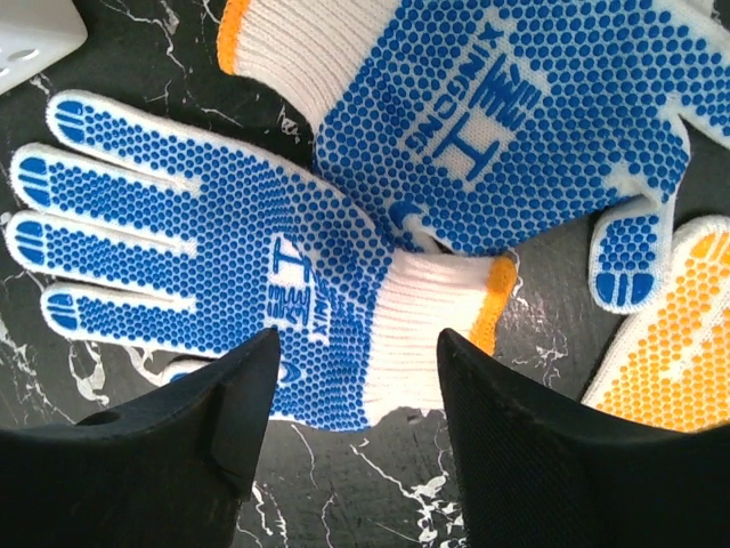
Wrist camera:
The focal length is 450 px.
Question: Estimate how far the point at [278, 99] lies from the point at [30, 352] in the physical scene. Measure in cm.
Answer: Roughly 18.8 cm in a straight line.

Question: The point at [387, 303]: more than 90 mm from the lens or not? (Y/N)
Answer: Y

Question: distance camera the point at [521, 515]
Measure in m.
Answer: The point at [521, 515] sits about 0.071 m away.

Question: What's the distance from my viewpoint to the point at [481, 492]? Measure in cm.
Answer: Around 9.4 cm.

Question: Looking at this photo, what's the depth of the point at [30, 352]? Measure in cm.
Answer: About 23.0 cm from the camera.

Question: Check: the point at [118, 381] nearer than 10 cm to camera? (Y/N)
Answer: N

